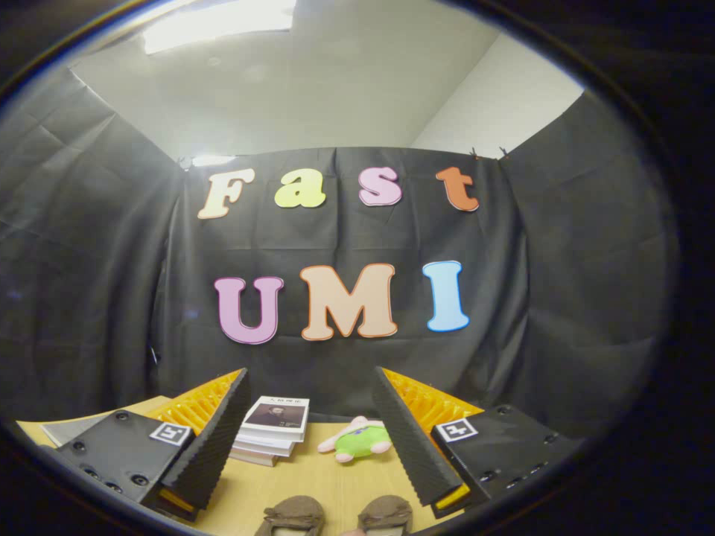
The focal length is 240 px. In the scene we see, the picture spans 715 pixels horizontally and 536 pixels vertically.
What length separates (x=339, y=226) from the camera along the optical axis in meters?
1.045

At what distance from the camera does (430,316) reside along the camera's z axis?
928mm

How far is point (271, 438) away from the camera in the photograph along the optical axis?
41.5 cm

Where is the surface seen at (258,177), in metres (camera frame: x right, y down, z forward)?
(-0.498, -0.556, 1.130)

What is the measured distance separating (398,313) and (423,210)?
538 mm

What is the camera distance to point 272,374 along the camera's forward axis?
0.847m

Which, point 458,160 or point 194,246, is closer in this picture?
point 194,246

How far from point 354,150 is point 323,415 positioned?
145.6 cm

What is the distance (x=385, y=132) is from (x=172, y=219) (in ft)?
7.289

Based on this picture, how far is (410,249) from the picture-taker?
3.333 ft

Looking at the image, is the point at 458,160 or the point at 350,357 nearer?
the point at 350,357

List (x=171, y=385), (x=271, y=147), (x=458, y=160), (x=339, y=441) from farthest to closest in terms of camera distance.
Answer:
(x=271, y=147) > (x=458, y=160) > (x=171, y=385) > (x=339, y=441)

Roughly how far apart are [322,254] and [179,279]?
0.682 meters

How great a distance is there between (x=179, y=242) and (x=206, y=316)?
0.456 m

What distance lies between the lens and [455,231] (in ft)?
3.404

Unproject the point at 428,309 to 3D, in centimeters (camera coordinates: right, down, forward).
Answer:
(28.9, 18.4, 94.0)

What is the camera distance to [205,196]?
1082mm

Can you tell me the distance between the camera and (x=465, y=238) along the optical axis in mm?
1021

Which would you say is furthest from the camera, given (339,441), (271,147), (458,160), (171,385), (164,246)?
(271,147)

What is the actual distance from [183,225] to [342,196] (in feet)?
2.680

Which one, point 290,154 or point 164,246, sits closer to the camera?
point 164,246

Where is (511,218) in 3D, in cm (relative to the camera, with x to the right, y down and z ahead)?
(76.8, -27.9, 100.8)

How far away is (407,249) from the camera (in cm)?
101.6
